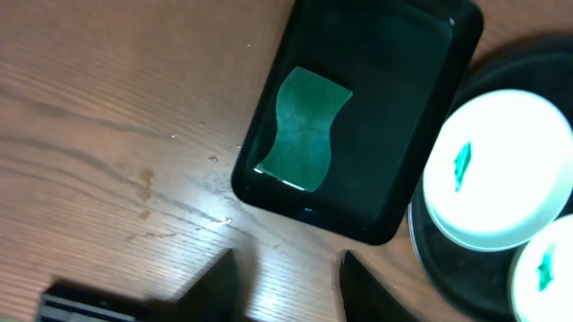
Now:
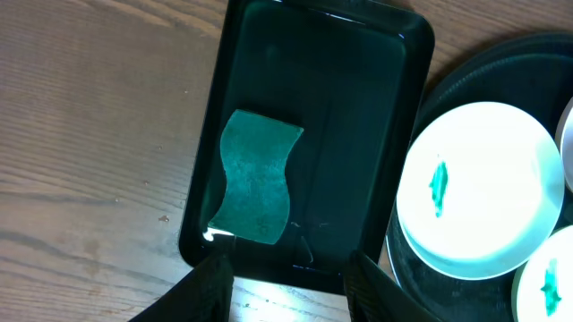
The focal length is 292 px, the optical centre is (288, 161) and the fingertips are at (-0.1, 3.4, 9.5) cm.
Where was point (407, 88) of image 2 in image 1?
[449, 70]
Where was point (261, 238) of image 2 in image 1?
[302, 184]
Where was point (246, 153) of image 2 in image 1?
[300, 106]
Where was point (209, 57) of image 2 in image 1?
[275, 17]
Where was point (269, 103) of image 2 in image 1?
[323, 65]
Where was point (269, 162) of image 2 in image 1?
[320, 117]
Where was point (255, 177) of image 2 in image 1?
[305, 129]
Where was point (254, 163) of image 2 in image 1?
[306, 116]
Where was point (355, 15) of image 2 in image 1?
out of view
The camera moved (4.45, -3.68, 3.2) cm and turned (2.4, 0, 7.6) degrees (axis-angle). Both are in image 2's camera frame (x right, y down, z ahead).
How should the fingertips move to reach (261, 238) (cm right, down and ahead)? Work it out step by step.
Match in image 1: (302, 184)
Lens distortion: small
With the camera's turn undone = (302, 184) rotated by (-2.4, 0, -7.6) degrees = (306, 194)
Parallax in x = 306 - 261 = 45 px
Pixels from centre = 306 - 288 = 18 px
Depth = (focal length × move right - pixels from centre × move ahead) / parallax = (292 × 4.45 - 18 × 3.2) / 45 = (1299.4 - 57.6) / 45 = 1241.8 / 45 = 27.6 cm
Right of the camera = (x - centre x) × depth / focal length = (261 - 288) × 27.6 / 292 = -2.6 cm
Down from the camera = (y - centre y) × depth / focal length = (238 - 161) × 27.6 / 292 = 7.3 cm
From the fingertips = (right, down, depth) - fingertips = (-2.6, 7.3, 27.6) - (-0.1, 3.4, 9.5) = (-2.5, 3.9, 18.1) cm
Between the fingers? no
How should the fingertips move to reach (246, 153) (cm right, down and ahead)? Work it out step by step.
Match in image 1: (300, 106)
Lens distortion: small
With the camera's turn undone = (300, 106) rotated by (-2.4, 0, -7.6) degrees = (293, 117)
Parallax in x = 293 - 246 = 47 px
Pixels from centre = 293 - 288 = 5 px
Depth = (focal length × move right - pixels from centre × move ahead) / parallax = (292 × 4.45 - 5 × 3.2) / 47 = (1299.4 - 16) / 47 = 1283.4 / 47 = 27.3 cm
Right of the camera = (x - centre x) × depth / focal length = (246 - 288) × 27.3 / 292 = -3.9 cm
Down from the camera = (y - centre y) × depth / focal length = (153 - 161) × 27.3 / 292 = -0.7 cm
From the fingertips = (right, down, depth) - fingertips = (-3.9, -0.7, 27.3) - (-0.1, 3.4, 9.5) = (-3.8, -4.1, 17.8) cm
Between the fingers? no
